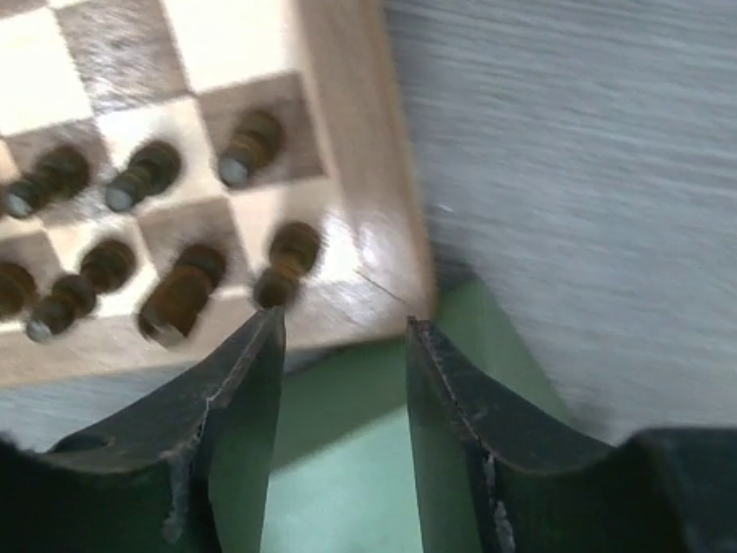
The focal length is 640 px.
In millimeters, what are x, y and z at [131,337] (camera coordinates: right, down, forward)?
(-79, 20, 209)

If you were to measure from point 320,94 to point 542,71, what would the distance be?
2.62 inches

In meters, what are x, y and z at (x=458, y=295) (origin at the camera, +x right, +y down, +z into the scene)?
(0.029, 0.006, 0.210)

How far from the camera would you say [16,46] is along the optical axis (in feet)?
0.547

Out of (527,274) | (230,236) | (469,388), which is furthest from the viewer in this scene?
(527,274)

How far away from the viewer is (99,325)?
20.7 centimetres

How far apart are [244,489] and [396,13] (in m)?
0.137

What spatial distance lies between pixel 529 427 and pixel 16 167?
169 mm

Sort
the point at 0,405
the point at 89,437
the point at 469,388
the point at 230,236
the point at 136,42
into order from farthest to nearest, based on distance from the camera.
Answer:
the point at 0,405 → the point at 230,236 → the point at 136,42 → the point at 469,388 → the point at 89,437

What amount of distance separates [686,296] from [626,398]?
44mm

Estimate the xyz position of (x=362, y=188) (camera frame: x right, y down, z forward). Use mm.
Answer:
(-2, -25, 178)

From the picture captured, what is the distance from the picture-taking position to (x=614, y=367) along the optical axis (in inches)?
8.91

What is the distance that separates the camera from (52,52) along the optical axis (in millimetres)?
167

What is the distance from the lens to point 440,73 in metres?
0.186

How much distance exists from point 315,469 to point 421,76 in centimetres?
16.0

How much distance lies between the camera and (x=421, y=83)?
0.187 meters

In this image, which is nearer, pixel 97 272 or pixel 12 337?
pixel 97 272

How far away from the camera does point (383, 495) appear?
0.864 feet

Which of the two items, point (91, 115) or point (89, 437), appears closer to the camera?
point (89, 437)

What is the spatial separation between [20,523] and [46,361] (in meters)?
0.199

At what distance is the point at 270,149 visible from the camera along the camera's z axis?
0.541ft

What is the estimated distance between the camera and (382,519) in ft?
0.885

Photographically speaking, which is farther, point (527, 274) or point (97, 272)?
point (527, 274)
